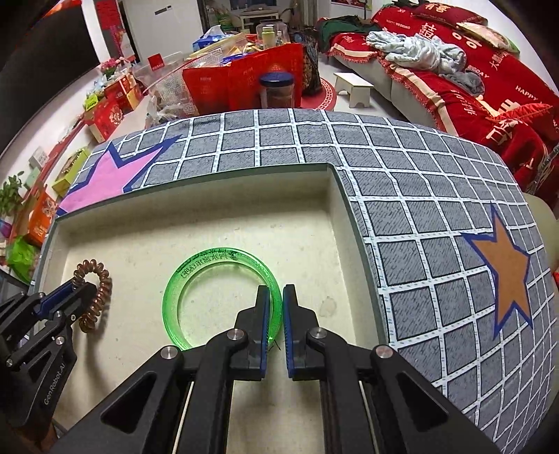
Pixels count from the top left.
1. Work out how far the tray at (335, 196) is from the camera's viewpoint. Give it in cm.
14.0 centimeters
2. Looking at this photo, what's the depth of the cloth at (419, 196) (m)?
0.166 meters
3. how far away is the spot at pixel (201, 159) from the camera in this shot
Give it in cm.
20.8 centimeters
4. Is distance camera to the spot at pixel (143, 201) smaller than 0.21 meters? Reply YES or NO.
YES
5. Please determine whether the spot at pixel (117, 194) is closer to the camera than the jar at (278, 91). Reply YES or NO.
YES
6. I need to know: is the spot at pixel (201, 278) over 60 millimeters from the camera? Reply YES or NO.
YES
